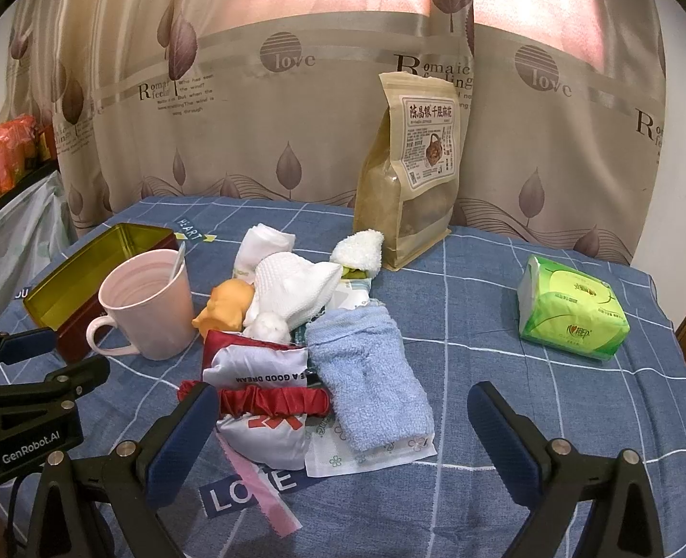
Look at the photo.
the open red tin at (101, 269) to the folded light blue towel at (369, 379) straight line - 472 mm.
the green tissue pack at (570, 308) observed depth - 237 mm.
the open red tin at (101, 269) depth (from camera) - 377 mm.
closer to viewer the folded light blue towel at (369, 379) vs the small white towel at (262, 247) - The folded light blue towel.
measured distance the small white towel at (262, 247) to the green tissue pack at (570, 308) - 333 mm.
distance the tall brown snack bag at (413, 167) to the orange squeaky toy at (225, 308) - 263 mm.
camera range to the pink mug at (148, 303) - 208 mm.
